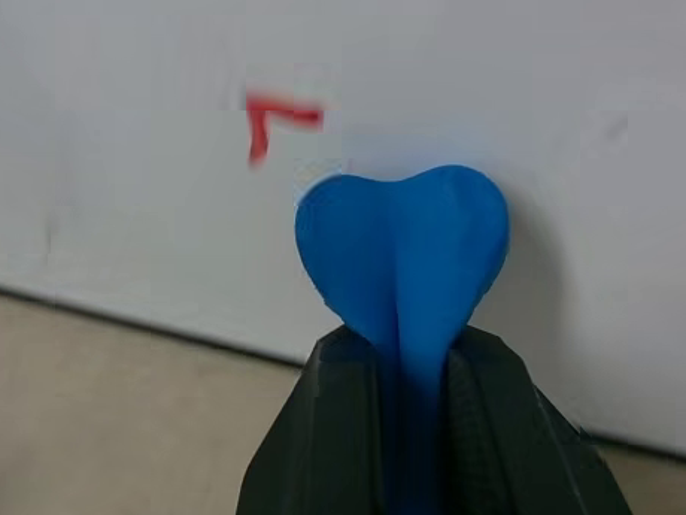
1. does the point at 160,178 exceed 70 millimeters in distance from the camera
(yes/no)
yes
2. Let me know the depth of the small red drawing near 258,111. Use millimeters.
105
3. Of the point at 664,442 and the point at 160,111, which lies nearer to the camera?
point at 160,111
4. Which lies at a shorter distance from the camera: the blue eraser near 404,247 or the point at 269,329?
blue eraser near 404,247
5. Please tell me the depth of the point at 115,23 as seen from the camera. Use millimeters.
99
